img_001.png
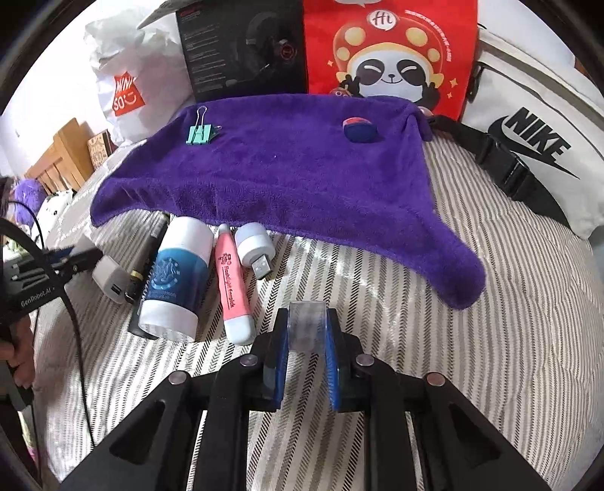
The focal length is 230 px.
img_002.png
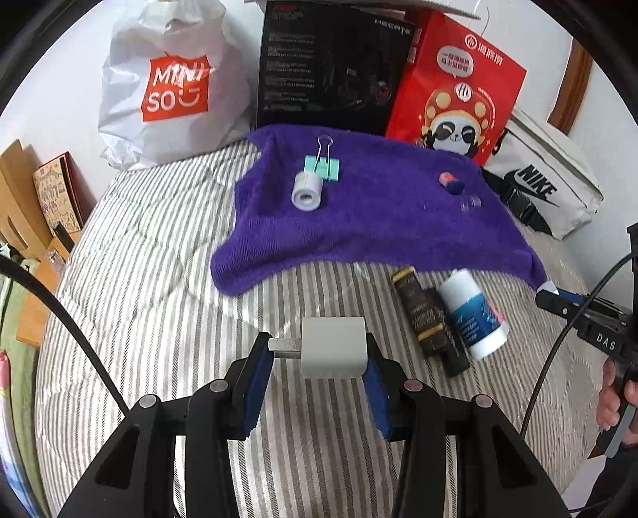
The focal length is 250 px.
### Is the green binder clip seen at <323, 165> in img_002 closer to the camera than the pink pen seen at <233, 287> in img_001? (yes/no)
No

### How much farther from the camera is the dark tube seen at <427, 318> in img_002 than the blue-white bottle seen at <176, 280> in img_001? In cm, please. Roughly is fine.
6 centimetres

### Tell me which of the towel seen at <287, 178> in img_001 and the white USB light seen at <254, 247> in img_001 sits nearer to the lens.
The white USB light

